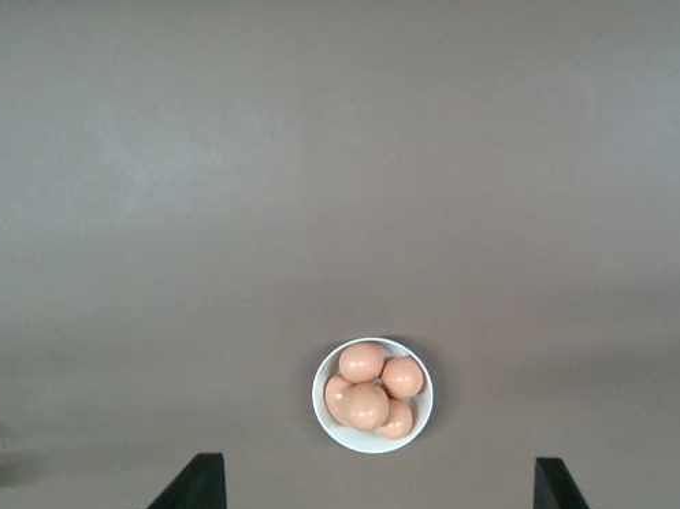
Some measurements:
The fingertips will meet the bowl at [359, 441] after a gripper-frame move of 4.6 cm left, 14.9 cm down and 35.5 cm forward.
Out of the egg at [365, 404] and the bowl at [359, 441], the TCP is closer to the egg.
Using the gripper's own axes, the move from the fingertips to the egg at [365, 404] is 3.5 cm left, 9.5 cm down and 31.5 cm forward.
